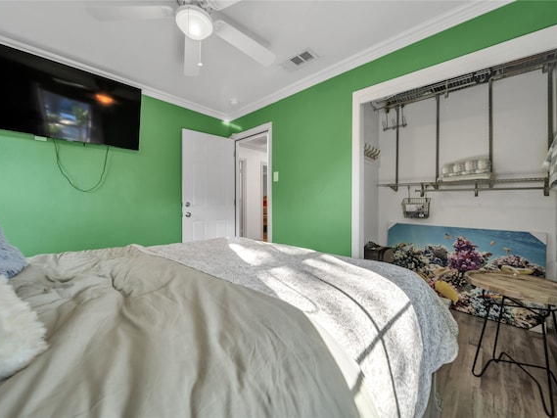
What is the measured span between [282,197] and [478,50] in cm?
221

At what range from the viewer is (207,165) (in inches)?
133

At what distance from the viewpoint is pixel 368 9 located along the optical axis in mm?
1772

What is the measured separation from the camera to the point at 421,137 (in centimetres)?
297

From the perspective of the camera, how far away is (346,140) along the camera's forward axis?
246 cm

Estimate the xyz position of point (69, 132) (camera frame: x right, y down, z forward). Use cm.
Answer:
(-213, -78, 226)

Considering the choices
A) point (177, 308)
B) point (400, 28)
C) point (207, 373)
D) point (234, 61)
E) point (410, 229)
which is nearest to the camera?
point (207, 373)

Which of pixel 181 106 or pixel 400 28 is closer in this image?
pixel 400 28

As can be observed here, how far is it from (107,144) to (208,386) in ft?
9.63

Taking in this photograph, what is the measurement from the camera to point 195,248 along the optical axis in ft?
5.54

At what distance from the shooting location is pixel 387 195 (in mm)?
3259

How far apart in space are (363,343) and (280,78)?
2807mm

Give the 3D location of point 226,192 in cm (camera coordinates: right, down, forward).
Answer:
(-83, -26, 359)

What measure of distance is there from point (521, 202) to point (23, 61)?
16.0ft

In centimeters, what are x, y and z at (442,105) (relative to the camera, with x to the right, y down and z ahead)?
(196, -124, 281)

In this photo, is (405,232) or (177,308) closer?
(177,308)

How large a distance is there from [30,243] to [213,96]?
8.48ft

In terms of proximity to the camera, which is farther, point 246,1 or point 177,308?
point 246,1

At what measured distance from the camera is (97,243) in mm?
2517

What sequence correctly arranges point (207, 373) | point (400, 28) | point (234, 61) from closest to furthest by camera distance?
point (207, 373) < point (400, 28) < point (234, 61)

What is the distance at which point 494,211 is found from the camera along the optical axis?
2476 mm

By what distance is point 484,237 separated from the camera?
250 cm

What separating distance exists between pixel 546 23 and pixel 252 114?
286 cm
